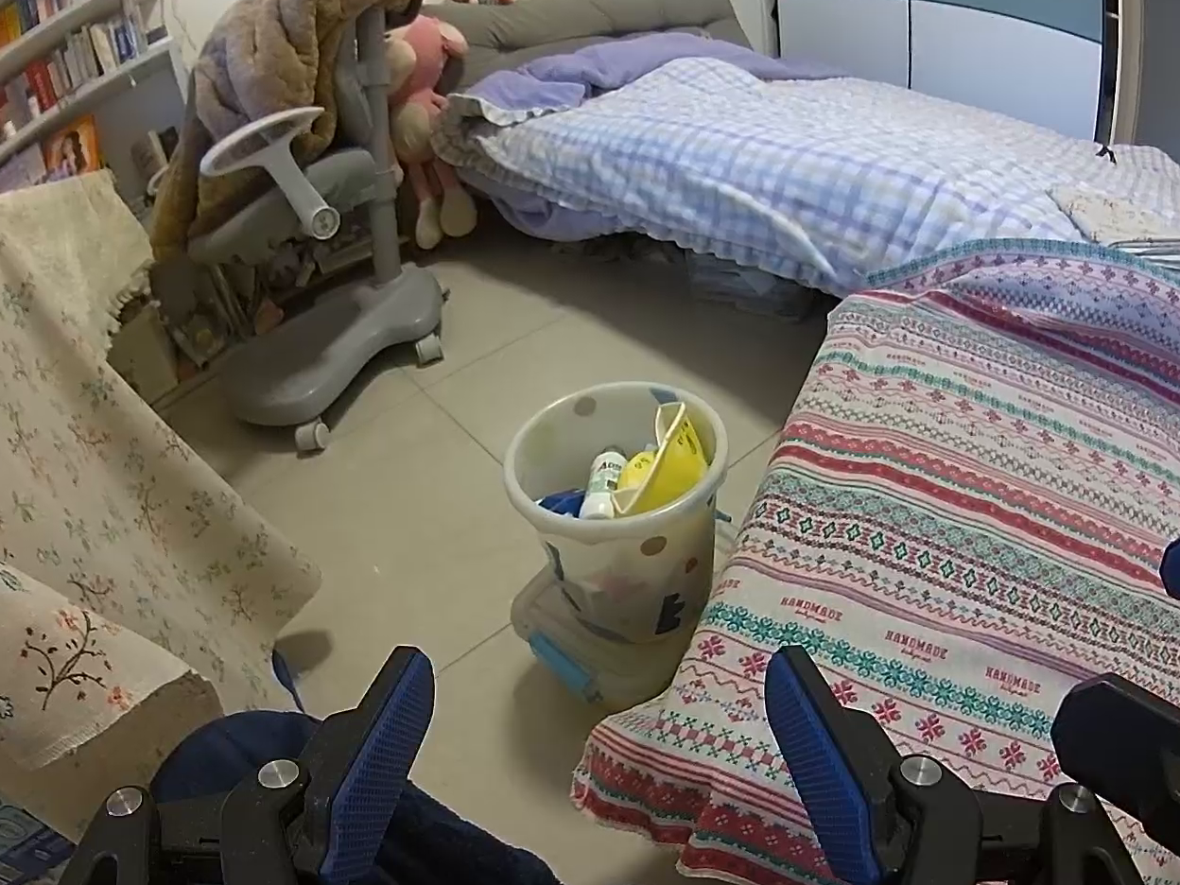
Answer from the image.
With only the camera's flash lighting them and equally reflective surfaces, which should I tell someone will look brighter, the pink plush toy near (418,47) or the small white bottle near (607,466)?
the small white bottle

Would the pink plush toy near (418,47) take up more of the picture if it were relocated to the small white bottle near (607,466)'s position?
yes

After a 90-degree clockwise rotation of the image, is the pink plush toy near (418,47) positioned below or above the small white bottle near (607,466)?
above

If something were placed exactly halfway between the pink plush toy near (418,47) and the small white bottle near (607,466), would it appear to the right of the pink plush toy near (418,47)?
yes

